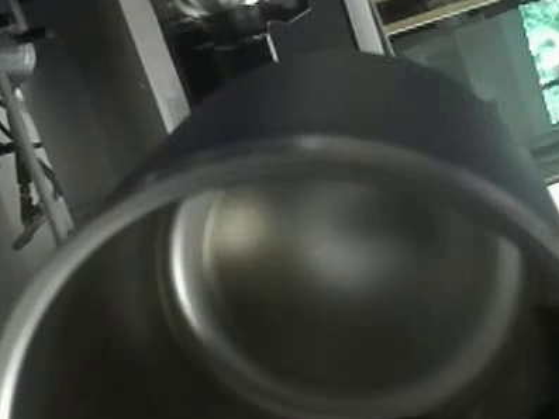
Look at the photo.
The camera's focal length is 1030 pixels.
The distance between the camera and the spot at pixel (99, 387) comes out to 7.1 inches.
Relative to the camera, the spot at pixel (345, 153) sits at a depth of 5.0 inches.
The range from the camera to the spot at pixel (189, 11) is 65.0 inches.
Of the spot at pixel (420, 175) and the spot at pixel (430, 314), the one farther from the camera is the spot at pixel (430, 314).
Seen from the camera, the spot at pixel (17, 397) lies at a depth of 5.8 inches.
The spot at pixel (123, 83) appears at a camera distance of 65.1 inches.
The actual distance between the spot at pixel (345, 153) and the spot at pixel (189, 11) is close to 61.3 inches.
